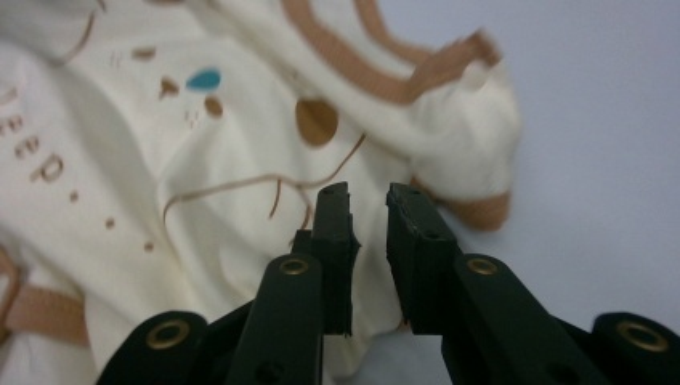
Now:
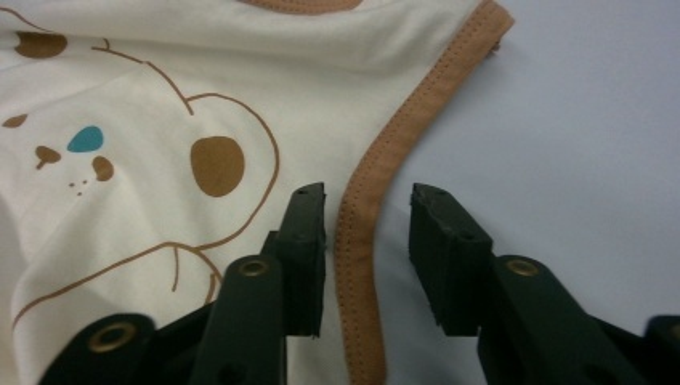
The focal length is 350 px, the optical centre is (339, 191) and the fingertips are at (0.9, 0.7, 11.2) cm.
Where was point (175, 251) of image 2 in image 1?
[278, 184]
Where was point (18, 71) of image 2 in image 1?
[148, 12]
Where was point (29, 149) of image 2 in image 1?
[155, 79]
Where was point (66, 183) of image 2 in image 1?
[182, 115]
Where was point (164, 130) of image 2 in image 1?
[273, 84]
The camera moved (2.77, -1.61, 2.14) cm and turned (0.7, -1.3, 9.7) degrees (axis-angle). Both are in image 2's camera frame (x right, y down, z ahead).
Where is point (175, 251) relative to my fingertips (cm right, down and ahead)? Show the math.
In image 1: (278, 184)
Lens distortion: small
Corrected for the turn = (278, 184) rotated by (-0.7, 1.3, -9.7) degrees = (286, 198)
Parallax in x = 286 - 175 = 111 px
Pixels from centre = 286 - 339 = -53 px
Depth = (focal length * move right - pixels from centre * move ahead) / parallax = (350 * 2.77 - (-53) * 2.14) / 111 = (969.5 - (-113.42)) / 111 = 1082.92 / 111 = 9.8 cm
Right of the camera = (x - centre x) * depth / focal length = (175 - 339) * 9.8 / 350 = -4.6 cm
Down from the camera = (y - centre y) * depth / focal length = (251 - 191) * 9.8 / 350 = 1.7 cm
Offset = (right, down, depth) - fingertips = (-4.6, 1.7, 9.8) - (0.9, 0.7, 11.2) = (-5.5, 1.0, -1.4) cm
Between the fingers? no
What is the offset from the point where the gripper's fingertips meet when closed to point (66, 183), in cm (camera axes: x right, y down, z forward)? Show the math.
In image 1: (182, 115)
Lens distortion: small
Corrected for the turn = (182, 115) rotated by (-0.7, 1.3, -9.7) degrees = (182, 147)
Parallax in x = 182 - 66 = 116 px
Pixels from centre = 182 - 339 = -157 px
Depth = (focal length * move right - pixels from centre * move ahead) / parallax = (350 * 2.77 - (-157) * 2.14) / 116 = (969.5 - (-335.98)) / 116 = 1305.48 / 116 = 11.3 cm
Right of the camera = (x - centre x) * depth / focal length = (66 - 339) * 11.3 / 350 = -8.8 cm
Down from the camera = (y - centre y) * depth / focal length = (183 - 191) * 11.3 / 350 = -0.3 cm
Offset = (right, down, depth) - fingertips = (-8.8, -0.3, 11.3) - (0.9, 0.7, 11.2) = (-9.7, -1.0, 0.1) cm
Between the fingers? no
